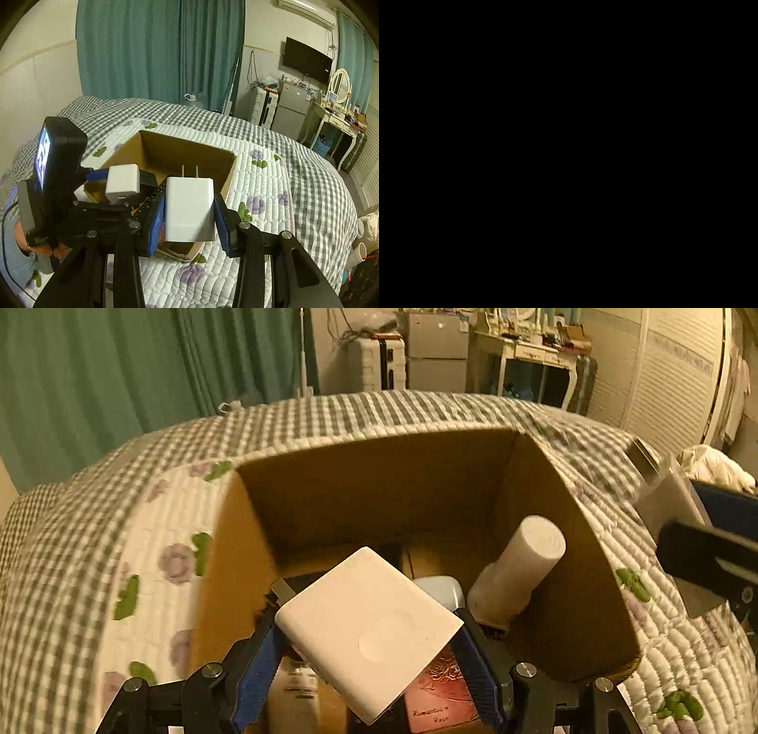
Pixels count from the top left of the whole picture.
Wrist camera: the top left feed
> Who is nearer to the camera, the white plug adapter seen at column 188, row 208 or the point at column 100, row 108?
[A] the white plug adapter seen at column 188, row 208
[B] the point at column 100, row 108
[A]
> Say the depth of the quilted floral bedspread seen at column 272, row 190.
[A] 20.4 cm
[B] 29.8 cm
[B]
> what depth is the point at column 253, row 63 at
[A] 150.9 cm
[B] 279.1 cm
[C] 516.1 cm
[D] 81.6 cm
[A]
